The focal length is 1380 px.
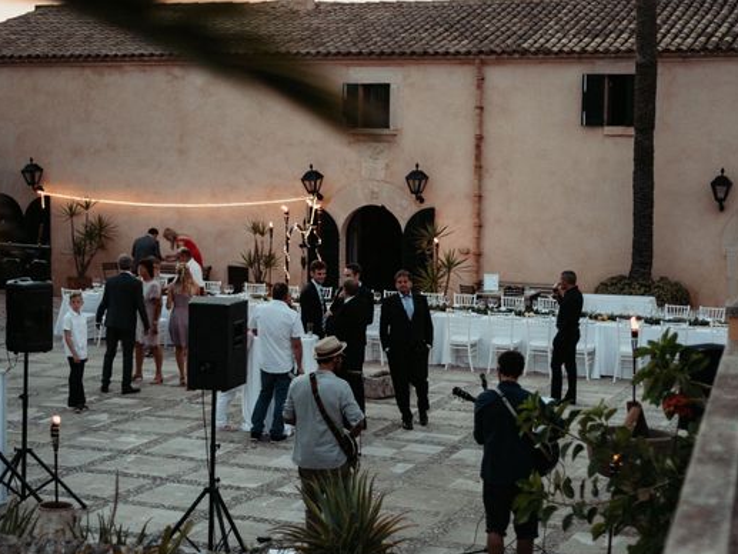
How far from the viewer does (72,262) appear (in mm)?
27690

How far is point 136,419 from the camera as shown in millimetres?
14545

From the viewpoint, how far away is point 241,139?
2670cm

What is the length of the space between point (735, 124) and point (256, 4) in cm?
2365

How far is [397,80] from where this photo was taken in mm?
25709

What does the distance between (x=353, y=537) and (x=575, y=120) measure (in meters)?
17.5

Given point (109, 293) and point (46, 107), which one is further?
point (46, 107)

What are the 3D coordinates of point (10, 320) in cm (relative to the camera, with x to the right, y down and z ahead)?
(-295, 36, 1130)

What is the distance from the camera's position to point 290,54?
3.65ft

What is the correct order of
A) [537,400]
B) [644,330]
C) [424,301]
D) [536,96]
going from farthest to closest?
1. [536,96]
2. [644,330]
3. [424,301]
4. [537,400]

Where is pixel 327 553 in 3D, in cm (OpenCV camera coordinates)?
(-25, 166, 832)

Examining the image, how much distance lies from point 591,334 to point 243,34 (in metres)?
17.3

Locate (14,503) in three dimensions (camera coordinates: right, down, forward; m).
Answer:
(-2.23, 1.43, 8.66)

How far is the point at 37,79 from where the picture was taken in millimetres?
28356

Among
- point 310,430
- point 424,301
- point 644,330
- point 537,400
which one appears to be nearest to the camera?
point 537,400

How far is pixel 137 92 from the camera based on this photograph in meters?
27.4

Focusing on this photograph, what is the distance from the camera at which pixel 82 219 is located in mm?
27489

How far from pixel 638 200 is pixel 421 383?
10.5 m

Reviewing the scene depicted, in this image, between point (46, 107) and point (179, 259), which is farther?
point (46, 107)

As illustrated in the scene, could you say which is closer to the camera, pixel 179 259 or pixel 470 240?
pixel 179 259

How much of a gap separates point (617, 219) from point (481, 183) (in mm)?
2546

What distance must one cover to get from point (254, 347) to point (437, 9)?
15664mm

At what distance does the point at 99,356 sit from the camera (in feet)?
64.0
